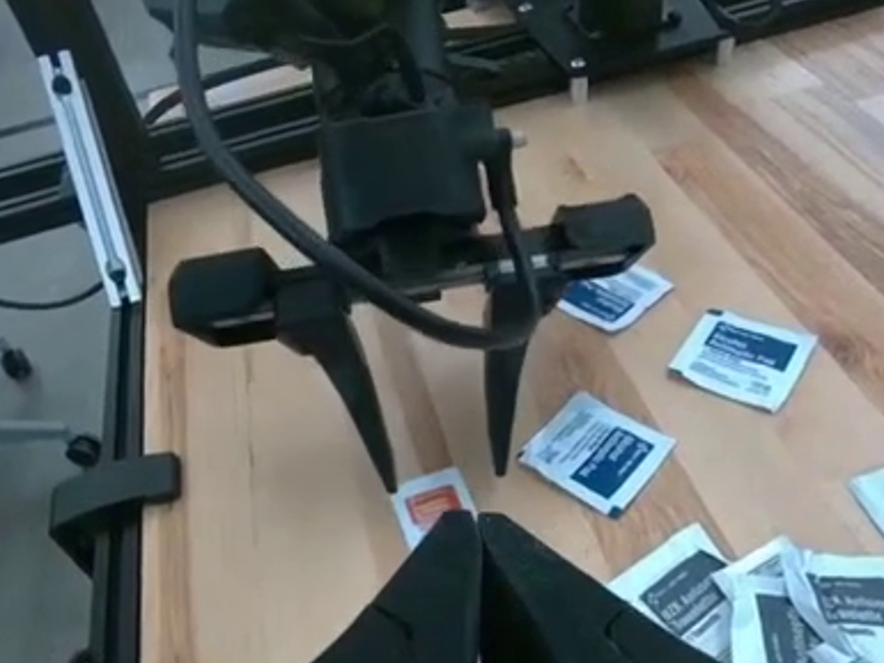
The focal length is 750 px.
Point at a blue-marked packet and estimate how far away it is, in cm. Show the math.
Location: (595, 453)
Endpoints: (551, 423), (647, 482)
Apparent size = √((647 − 551)² + (482 − 423)²) = 113 px
Physical size ≈ 4.9 cm
Distance = focal length × physical size ÷ apparent size = 750 × 4.9 ÷ 113 = 32.5 cm
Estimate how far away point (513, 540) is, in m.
0.095
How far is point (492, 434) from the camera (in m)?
0.297
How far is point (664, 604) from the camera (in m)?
0.269
